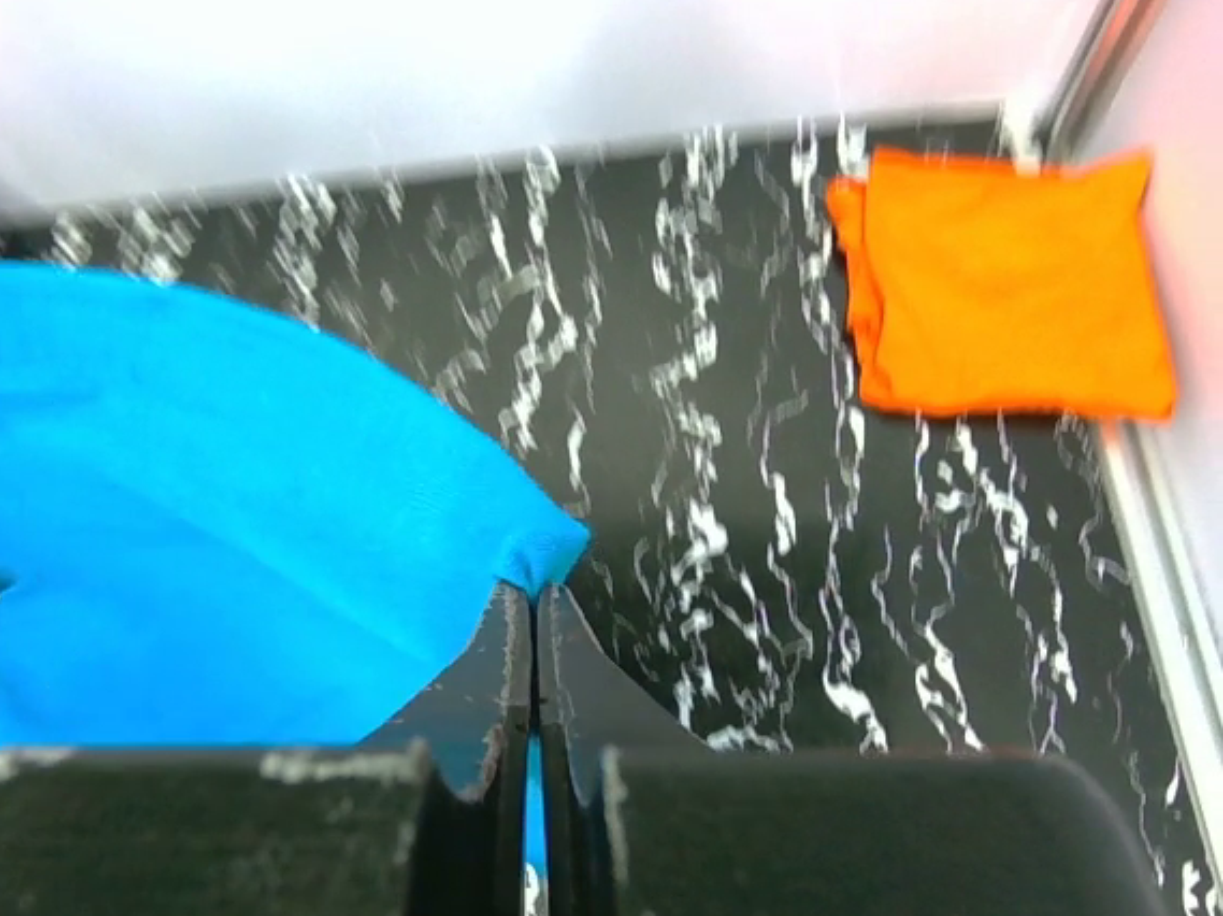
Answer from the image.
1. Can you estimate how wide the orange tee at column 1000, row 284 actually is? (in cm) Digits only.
20.0
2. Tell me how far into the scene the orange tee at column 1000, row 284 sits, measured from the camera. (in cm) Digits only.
58.0
